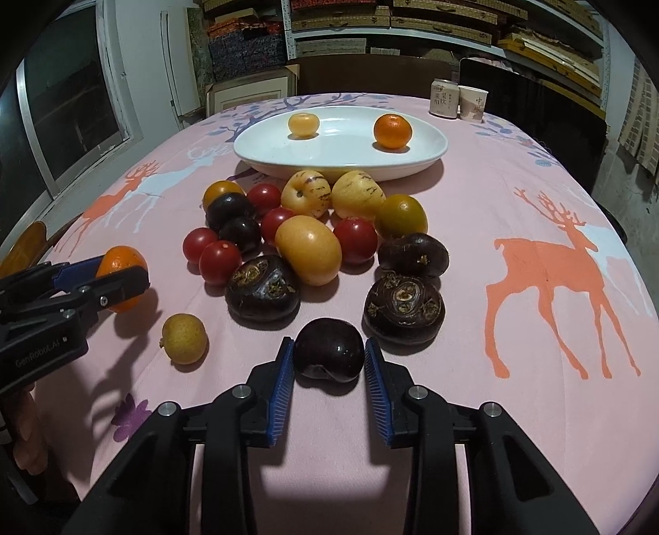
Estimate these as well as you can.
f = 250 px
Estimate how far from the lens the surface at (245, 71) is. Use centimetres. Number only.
114
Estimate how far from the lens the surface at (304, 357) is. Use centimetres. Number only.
10
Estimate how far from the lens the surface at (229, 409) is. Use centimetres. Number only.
6
